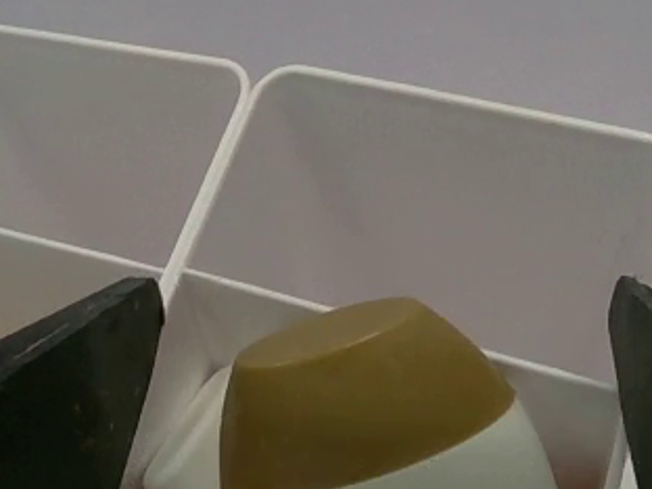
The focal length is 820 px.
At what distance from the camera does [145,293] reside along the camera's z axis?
15.4cm

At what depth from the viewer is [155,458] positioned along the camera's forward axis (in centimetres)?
17.1

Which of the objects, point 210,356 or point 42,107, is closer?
point 210,356

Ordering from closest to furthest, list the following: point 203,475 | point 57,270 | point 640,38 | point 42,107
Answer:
point 203,475, point 57,270, point 42,107, point 640,38

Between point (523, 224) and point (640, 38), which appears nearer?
point (523, 224)

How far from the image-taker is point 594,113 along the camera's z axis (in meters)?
0.343

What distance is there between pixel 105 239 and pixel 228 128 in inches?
3.29

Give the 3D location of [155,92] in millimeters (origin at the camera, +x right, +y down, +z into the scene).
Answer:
(-42, -38, 209)

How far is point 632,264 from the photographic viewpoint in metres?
0.164

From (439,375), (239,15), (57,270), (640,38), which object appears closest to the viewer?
(439,375)

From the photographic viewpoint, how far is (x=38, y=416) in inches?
4.31

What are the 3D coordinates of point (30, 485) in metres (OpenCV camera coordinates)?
(-0.037, 0.030, 0.108)

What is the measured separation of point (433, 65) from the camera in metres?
0.341

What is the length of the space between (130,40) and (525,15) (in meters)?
0.168

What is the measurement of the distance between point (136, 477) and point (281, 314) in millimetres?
43

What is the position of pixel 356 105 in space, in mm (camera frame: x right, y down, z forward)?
(7, -31, 183)

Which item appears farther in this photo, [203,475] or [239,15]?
[239,15]

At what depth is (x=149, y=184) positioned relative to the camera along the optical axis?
22.9 cm

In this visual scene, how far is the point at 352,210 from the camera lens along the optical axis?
19.5 centimetres

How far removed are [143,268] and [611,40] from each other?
22.4 cm

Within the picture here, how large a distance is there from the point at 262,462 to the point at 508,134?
0.272 feet

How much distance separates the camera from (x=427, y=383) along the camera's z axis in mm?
140

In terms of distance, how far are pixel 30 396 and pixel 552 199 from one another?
0.364 feet
